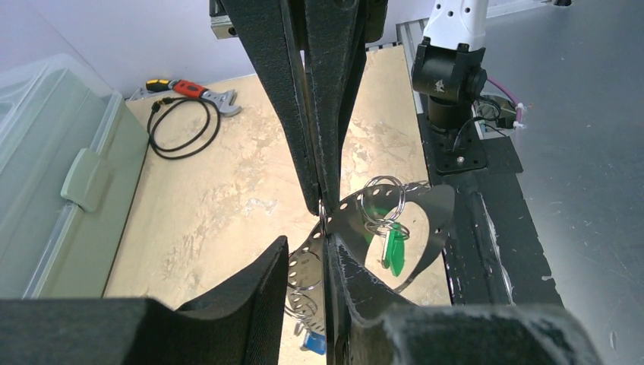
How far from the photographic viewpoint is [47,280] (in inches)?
16.21

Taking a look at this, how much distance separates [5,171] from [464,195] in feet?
1.972

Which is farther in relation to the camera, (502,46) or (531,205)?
(502,46)

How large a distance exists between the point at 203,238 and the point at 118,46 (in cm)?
54.7

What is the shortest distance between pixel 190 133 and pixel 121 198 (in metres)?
0.184

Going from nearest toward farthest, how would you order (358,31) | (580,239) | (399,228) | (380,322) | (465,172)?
(380,322)
(358,31)
(399,228)
(580,239)
(465,172)

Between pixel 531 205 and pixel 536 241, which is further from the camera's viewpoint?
pixel 531 205

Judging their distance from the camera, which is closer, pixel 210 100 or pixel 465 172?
pixel 465 172

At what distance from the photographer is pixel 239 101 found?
69.4cm

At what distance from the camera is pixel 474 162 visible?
18.34 inches

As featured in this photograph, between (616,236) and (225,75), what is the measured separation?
801mm

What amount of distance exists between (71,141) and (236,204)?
0.892 feet

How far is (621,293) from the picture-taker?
0.341m

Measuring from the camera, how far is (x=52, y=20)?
702 mm

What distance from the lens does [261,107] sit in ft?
2.178

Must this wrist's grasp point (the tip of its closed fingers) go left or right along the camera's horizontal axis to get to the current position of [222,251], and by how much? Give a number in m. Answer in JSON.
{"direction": "left", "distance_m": 0.151}

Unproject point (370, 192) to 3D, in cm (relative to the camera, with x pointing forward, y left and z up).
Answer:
(15.1, -2.0, -0.3)

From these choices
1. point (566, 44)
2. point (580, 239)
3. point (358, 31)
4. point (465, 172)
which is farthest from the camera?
point (566, 44)

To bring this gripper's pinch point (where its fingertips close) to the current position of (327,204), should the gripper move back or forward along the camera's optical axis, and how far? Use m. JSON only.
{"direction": "back", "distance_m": 0.018}

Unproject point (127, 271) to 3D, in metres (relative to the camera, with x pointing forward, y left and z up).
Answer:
(0.520, 0.322, -0.138)

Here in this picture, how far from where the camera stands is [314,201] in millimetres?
127

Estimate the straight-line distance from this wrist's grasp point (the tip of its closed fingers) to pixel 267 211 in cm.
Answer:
38.0

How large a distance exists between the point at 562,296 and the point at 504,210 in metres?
0.114

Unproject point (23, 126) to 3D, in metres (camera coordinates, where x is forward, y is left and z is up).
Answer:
(0.451, 0.424, 0.082)

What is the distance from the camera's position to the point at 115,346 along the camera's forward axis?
0.031 metres

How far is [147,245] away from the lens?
0.539 m

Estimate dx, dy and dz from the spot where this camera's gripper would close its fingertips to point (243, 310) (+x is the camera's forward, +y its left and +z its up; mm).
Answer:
(-81, 9, -2)
